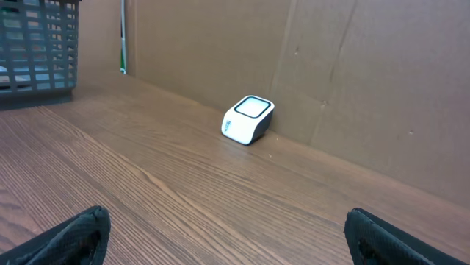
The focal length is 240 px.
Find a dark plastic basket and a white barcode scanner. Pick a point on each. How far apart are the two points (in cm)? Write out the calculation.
Dark plastic basket: at (38, 21), depth ≈ 50.6 cm
White barcode scanner: at (247, 118), depth ≈ 56.8 cm
Difference across the image ≈ 49.4 cm
Depth difference = 56.8 - 50.6 = 6.2 cm
Total distance = √(difference across the image² + depth difference²) = √(49.4² + 6.2²) = 49.8 cm
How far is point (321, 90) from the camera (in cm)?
58.6
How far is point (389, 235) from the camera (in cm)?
7.3
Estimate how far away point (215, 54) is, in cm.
74.3
